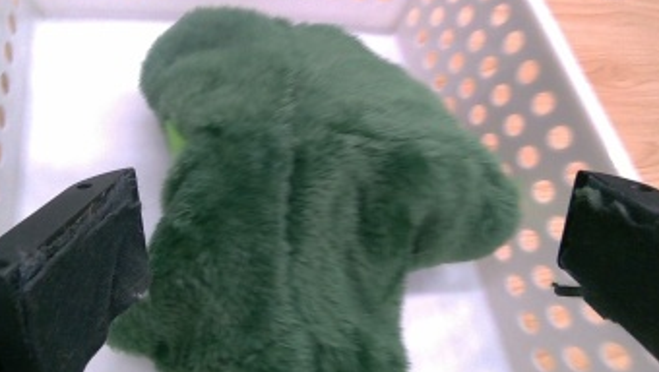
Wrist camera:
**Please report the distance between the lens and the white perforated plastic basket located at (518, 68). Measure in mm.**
Around 173 mm

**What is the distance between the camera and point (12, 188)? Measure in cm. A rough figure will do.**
Around 15 cm

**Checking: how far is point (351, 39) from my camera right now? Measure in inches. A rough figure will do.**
Around 7 in

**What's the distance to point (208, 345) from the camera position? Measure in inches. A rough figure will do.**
Around 4 in

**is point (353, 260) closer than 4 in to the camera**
Nope

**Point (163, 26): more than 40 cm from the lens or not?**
Nope

